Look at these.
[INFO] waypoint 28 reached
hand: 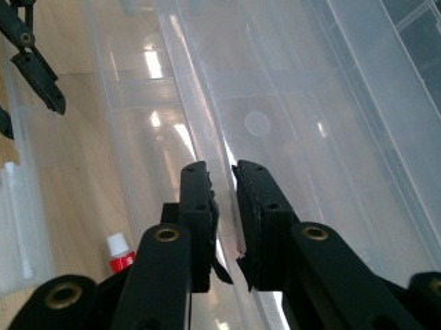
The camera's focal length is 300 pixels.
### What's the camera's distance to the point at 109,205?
25.8 cm

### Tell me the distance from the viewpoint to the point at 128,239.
25.5 cm

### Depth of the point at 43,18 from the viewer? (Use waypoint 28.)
29.2 cm

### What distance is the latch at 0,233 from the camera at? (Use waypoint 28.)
17.3 cm

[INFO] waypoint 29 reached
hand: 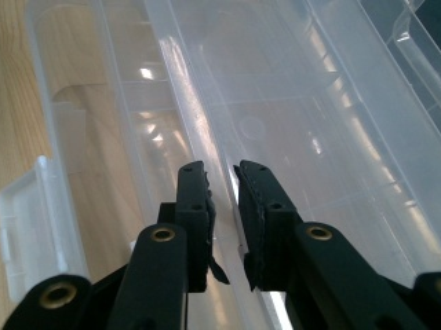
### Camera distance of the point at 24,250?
16.7 cm

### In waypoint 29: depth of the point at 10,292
15.7 cm

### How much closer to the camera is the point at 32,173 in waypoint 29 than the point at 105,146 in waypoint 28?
11.0 cm

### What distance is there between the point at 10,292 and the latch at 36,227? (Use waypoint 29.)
3.7 cm

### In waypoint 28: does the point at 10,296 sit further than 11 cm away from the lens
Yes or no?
yes

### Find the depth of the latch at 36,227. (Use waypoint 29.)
16.4 cm

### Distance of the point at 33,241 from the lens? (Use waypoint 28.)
14.3 cm

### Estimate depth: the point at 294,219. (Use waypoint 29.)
7.8 cm

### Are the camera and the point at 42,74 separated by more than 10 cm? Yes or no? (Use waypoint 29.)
yes

